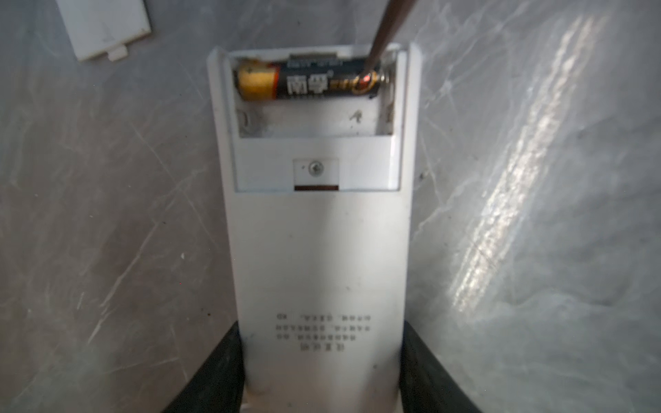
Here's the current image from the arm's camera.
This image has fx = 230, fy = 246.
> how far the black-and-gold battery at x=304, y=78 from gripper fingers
89 millimeters
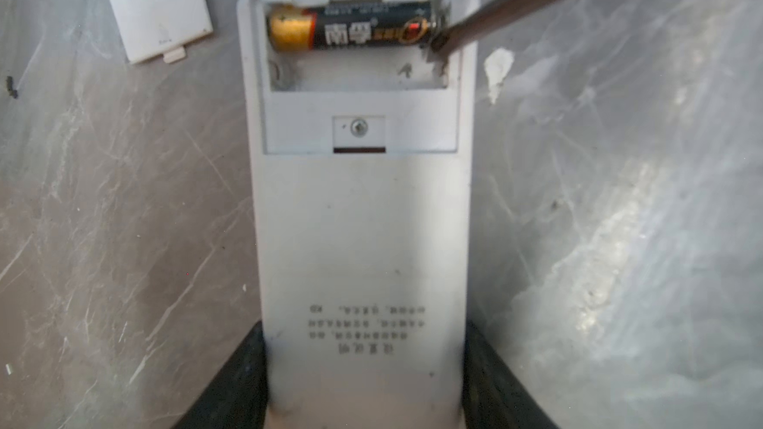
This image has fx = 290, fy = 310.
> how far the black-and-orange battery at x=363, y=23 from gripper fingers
88 millimeters
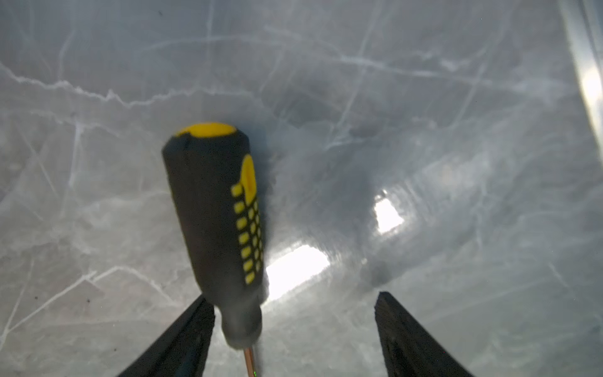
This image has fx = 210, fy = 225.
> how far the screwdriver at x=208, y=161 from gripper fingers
70 millimeters
